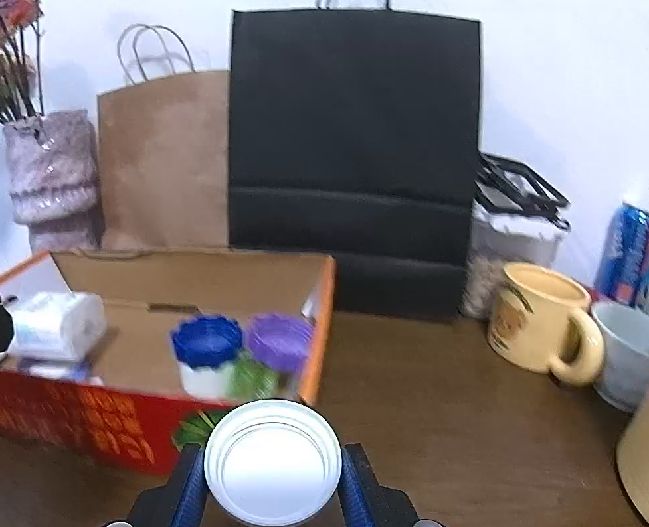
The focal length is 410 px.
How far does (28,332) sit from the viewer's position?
0.256 meters

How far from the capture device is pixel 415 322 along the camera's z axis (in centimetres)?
42.2

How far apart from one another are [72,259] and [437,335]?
0.407 metres

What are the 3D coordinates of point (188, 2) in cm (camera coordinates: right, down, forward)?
(-16.1, -36.2, 44.7)

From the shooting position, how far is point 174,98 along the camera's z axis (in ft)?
1.450

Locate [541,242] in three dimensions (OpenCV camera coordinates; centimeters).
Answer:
(23.3, -3.2, 39.7)

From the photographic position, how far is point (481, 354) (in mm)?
369

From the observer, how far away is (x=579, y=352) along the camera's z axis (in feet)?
1.000

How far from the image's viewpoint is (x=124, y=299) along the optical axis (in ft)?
1.360

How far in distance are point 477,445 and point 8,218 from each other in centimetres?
77.9

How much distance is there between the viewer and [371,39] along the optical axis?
1.174 ft

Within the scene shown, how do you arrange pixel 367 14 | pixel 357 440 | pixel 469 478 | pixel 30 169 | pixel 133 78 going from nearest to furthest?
pixel 469 478 → pixel 357 440 → pixel 367 14 → pixel 30 169 → pixel 133 78

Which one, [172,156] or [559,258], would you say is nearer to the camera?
[172,156]

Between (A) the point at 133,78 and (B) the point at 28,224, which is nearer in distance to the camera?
(B) the point at 28,224

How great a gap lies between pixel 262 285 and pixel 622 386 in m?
0.358

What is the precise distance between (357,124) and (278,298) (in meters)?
0.189

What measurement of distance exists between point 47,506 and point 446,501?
0.783 feet

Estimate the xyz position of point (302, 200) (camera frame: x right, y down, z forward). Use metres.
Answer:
(-0.021, -0.065, 0.413)

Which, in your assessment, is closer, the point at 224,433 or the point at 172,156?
the point at 224,433

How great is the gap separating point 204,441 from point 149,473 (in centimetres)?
5.7

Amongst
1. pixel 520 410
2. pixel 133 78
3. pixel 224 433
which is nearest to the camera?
pixel 224 433

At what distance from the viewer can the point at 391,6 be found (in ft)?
1.416

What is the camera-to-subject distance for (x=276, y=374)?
27.0 centimetres
